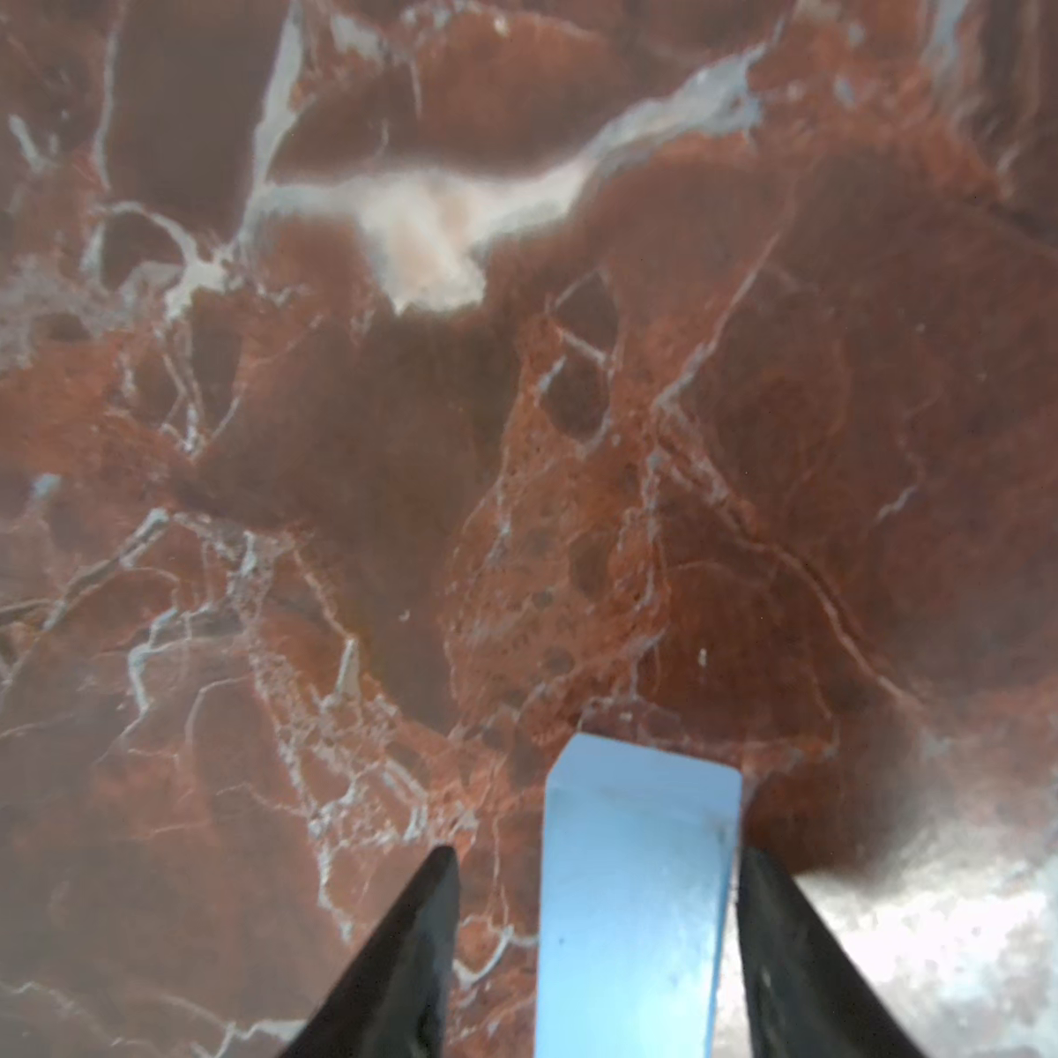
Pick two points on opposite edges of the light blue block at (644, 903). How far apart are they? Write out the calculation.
Physical size ≈ 2.9 cm
Endpoints: (542, 894), (725, 911)
Size in the image = √((725 − 542)² + (911 − 894)²) = 184 px
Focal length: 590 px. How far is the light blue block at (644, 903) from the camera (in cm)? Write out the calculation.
Depth = focal length × physical size / size in the image = 590 × 2.9 / 184 = 9.3 cm
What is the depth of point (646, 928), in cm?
9.0
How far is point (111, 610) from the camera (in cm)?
13.4
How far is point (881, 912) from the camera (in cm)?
9.4
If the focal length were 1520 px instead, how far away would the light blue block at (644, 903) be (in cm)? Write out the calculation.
Depth = focal length × physical size / size in the image = 1520 × 2.9 / 184 = 24.0 cm
